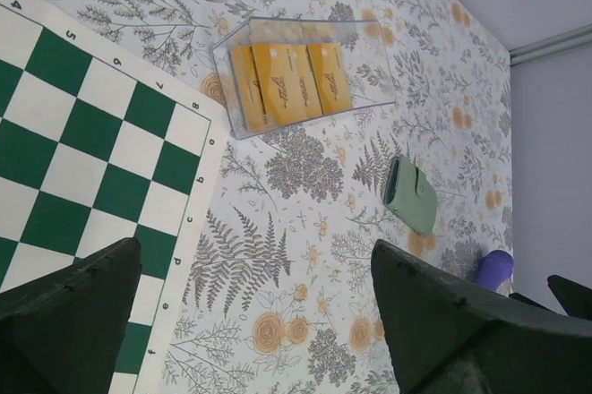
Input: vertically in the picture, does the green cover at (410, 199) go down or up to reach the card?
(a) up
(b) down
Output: (a) up
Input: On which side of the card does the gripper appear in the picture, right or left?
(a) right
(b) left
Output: (b) left
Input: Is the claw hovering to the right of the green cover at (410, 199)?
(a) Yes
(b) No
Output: (b) No
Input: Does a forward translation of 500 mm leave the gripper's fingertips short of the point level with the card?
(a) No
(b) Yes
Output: (a) No
